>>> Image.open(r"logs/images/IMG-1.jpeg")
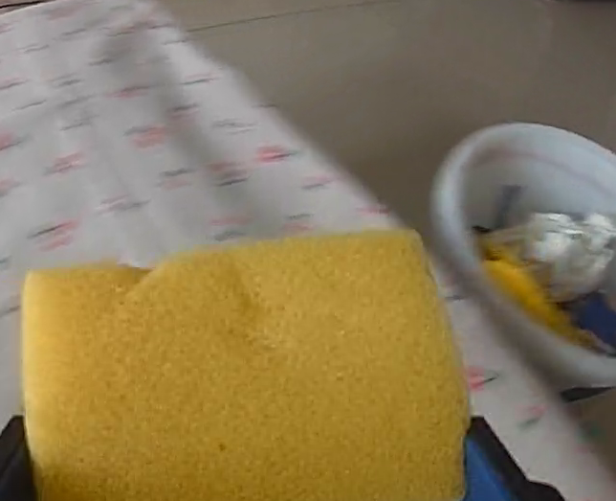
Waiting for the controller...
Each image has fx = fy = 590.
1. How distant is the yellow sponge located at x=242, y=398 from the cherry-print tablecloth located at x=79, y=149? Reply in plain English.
The cherry-print tablecloth located at x=79, y=149 and the yellow sponge located at x=242, y=398 are 211 millimeters apart.
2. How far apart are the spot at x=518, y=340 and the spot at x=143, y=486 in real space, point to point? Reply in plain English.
Going straight from the spot at x=518, y=340 to the spot at x=143, y=486 covers 225 millimeters.
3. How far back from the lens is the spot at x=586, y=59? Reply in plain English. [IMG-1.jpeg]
The camera sees the spot at x=586, y=59 at a depth of 1195 millimeters.
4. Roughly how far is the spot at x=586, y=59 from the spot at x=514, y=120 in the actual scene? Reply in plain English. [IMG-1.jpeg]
A straight line from the spot at x=586, y=59 to the spot at x=514, y=120 would be 437 millimeters long.
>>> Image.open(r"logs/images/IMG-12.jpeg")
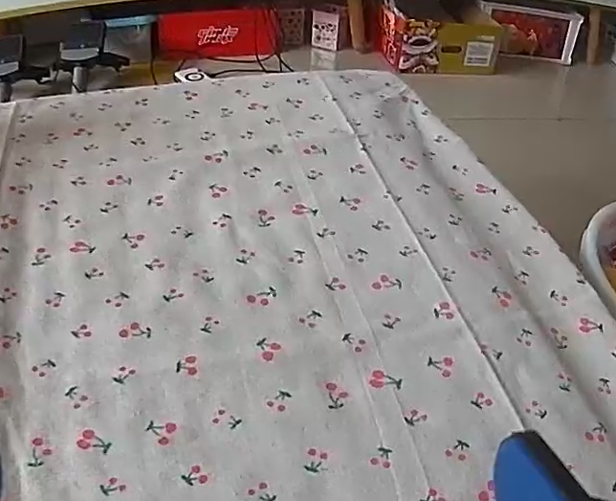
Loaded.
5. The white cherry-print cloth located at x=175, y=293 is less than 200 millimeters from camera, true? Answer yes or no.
no
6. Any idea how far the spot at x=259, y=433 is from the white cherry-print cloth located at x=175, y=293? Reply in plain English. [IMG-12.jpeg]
The white cherry-print cloth located at x=175, y=293 lies at a distance from the spot at x=259, y=433 of about 108 millimeters.
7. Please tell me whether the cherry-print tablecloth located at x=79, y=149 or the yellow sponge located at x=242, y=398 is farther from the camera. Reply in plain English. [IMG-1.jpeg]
Of the cherry-print tablecloth located at x=79, y=149 and the yellow sponge located at x=242, y=398, the more remote from the camera is the cherry-print tablecloth.
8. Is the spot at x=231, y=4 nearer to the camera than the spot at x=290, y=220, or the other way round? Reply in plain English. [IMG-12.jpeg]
Comparing the spot at x=290, y=220 with the spot at x=231, y=4, the nearer to the camera is the spot at x=290, y=220.
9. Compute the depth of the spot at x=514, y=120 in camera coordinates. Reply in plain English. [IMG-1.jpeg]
The z-distance from the camera to the spot at x=514, y=120 is 949 millimeters.
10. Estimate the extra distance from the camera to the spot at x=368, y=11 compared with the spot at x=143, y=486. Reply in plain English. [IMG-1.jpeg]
The distance from the camera to the spot at x=368, y=11 exceeds that to the spot at x=143, y=486 by 1014 millimeters.
